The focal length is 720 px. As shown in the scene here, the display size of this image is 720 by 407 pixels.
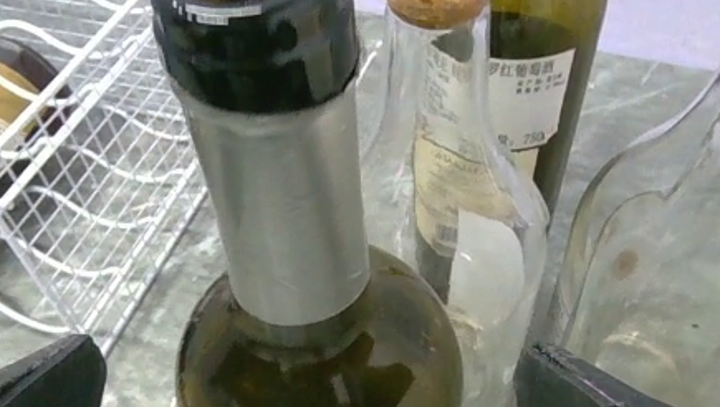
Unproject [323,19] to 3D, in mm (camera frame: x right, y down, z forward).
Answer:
(-5, -24, 98)

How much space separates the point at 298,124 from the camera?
0.347 feet

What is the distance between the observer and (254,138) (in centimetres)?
10.6

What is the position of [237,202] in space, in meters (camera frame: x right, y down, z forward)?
(-0.020, 0.000, 0.119)

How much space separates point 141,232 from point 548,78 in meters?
0.283

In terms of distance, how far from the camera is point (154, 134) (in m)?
0.514

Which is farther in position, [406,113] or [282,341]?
[406,113]

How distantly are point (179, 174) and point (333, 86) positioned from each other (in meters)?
0.400

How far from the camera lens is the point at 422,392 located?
0.166 m

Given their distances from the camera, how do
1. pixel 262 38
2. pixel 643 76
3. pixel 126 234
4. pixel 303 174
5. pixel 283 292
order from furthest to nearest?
pixel 643 76
pixel 126 234
pixel 283 292
pixel 303 174
pixel 262 38

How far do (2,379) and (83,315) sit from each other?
1.059 ft

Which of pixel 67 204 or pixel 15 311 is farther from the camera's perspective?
pixel 67 204

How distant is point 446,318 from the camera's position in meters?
0.179

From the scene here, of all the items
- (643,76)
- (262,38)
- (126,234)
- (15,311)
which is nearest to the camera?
(262,38)

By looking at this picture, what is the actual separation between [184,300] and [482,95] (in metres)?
0.258

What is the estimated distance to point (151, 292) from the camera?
42.5cm

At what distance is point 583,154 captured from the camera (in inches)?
19.15

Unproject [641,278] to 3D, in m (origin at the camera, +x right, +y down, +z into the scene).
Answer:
(0.072, 0.020, 0.185)

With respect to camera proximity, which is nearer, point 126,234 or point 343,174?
point 343,174

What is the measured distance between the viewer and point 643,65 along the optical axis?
54.5 cm

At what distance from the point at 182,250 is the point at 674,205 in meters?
0.327

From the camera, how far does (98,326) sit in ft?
1.346

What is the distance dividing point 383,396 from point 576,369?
0.052m
